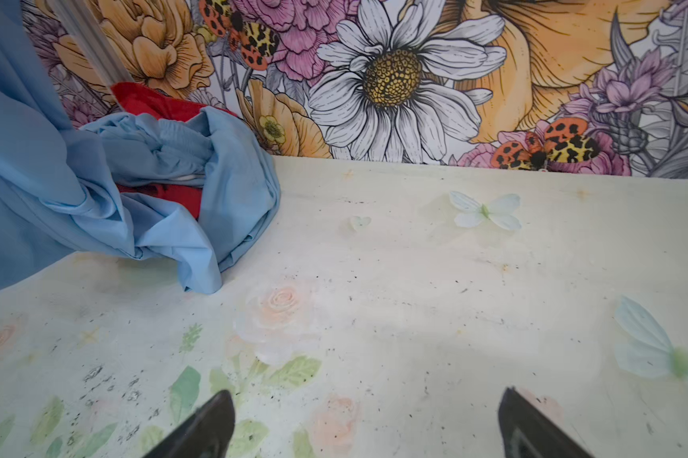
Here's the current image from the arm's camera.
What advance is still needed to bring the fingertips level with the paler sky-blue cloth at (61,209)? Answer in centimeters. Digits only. 17.7
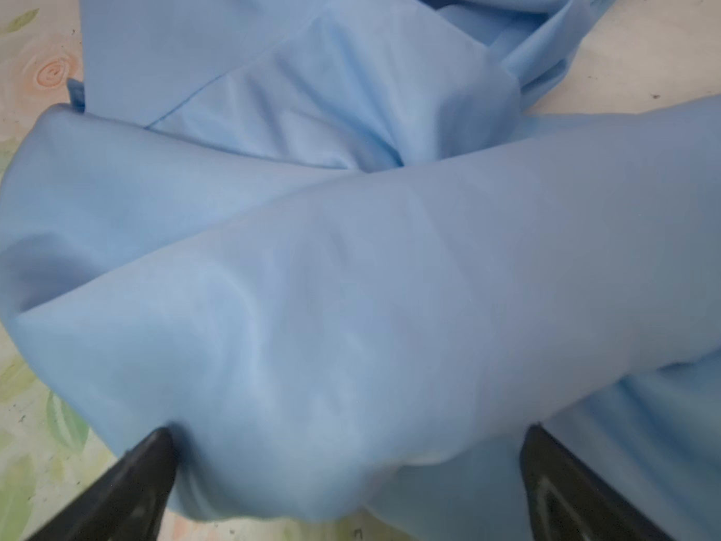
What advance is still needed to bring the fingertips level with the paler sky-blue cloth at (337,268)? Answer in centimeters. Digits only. 1.2
